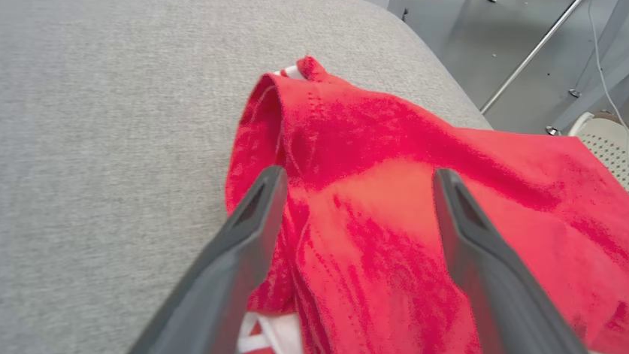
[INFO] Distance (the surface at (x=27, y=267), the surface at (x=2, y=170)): 50 millimetres
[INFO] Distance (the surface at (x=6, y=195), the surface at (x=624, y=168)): 927 millimetres
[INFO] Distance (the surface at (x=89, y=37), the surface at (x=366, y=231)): 213 millimetres
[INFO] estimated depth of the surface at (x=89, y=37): 235 millimetres
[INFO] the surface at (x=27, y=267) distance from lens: 145 millimetres
